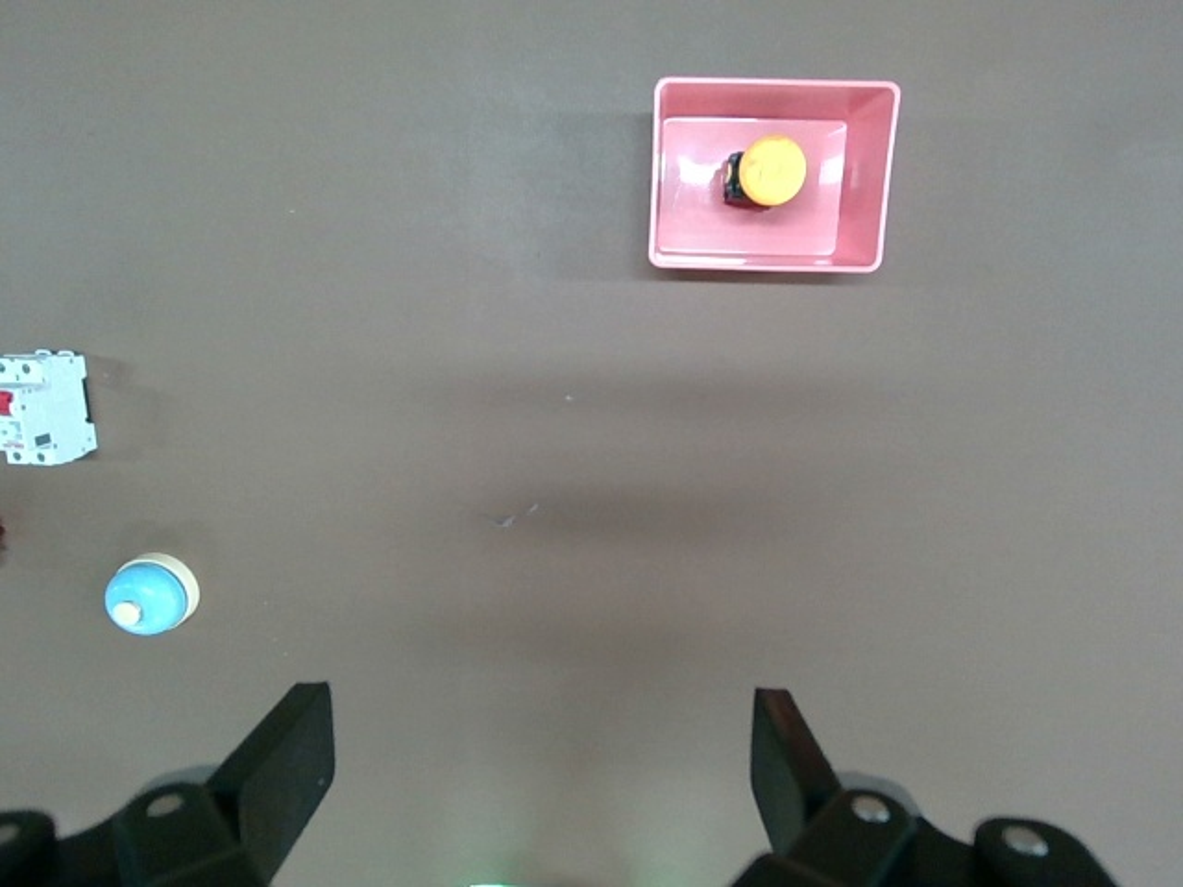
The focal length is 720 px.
(1) width of the yellow button seen at x=773, y=161? Tell me briefly.
Solution: It's about 0.037 m across.
(2) What's the camera's distance to the pink box seen at x=827, y=230? Tell me briefly.
Solution: Approximately 0.502 m.
